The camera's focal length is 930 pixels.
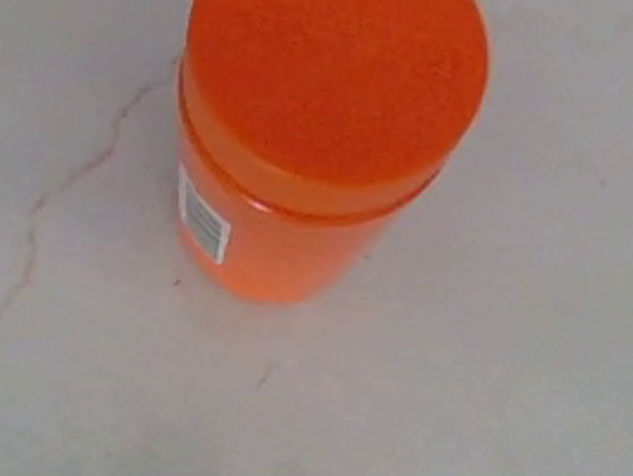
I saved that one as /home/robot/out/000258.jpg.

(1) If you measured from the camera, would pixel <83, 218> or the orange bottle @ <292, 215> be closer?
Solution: orange bottle @ <292, 215>
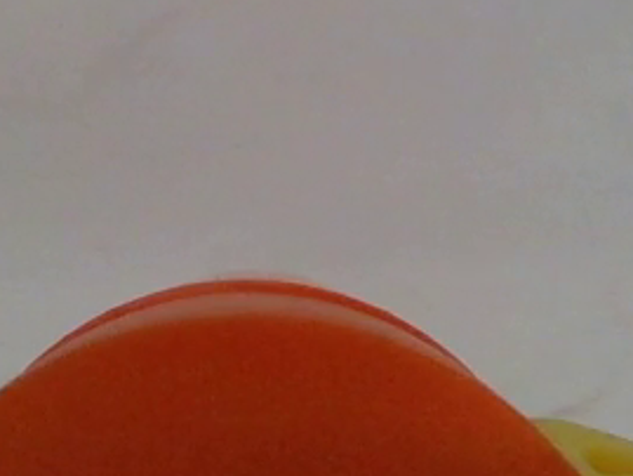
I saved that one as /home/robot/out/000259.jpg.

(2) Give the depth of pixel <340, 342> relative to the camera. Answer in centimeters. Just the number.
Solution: 7.8
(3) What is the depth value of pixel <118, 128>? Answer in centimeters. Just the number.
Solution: 26.9
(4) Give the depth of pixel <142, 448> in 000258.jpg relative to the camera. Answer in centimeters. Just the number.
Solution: 23.6
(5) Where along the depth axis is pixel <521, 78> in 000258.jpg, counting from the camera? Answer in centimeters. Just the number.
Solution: 27.6
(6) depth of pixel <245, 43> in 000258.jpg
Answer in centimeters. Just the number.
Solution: 14.8
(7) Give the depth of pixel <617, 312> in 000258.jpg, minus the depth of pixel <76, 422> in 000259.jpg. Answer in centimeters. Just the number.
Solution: 19.5
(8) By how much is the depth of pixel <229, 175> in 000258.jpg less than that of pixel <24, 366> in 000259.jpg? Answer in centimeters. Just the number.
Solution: 9.1
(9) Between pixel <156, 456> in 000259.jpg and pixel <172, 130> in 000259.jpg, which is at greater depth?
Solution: pixel <172, 130> in 000259.jpg
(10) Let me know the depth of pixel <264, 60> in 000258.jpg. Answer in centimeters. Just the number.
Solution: 14.8
